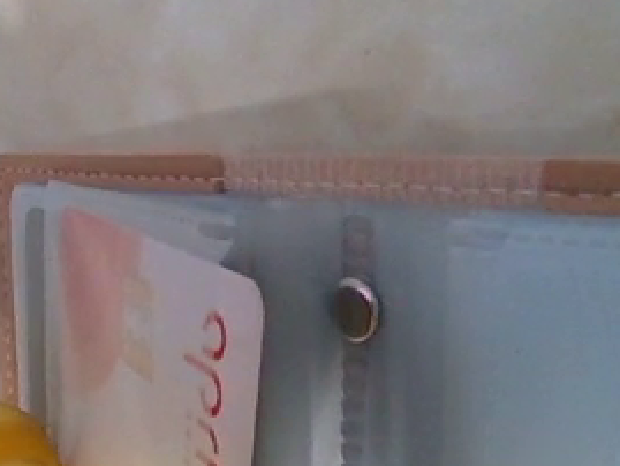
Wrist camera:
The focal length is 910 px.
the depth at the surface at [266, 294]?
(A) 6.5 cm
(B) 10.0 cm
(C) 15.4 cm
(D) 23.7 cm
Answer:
B
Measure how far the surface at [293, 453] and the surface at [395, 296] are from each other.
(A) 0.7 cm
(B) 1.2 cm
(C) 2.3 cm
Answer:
C
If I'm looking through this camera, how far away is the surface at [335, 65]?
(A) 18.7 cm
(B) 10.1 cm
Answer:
B
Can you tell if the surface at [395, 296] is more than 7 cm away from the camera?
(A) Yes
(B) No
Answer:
A
